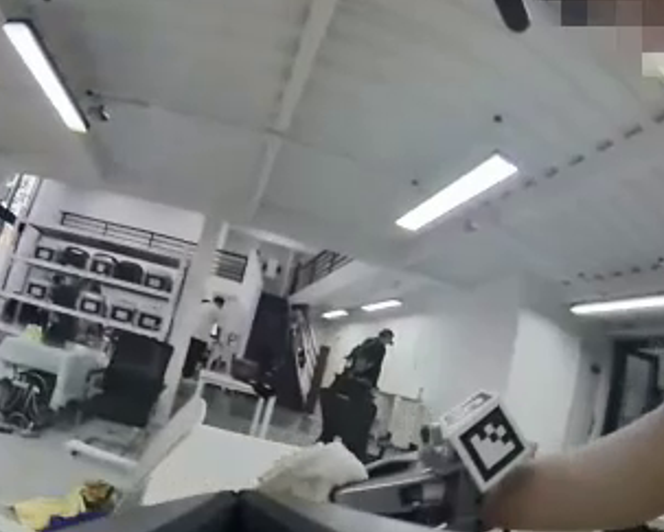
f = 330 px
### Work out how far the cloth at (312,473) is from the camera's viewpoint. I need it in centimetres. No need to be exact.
29 centimetres.

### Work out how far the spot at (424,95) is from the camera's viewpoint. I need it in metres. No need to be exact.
2.20 metres.

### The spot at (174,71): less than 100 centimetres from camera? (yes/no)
No.

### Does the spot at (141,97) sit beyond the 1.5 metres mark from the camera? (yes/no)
Yes.

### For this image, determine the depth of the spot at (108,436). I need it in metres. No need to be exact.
2.08 metres.

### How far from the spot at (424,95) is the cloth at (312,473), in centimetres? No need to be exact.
241 centimetres.

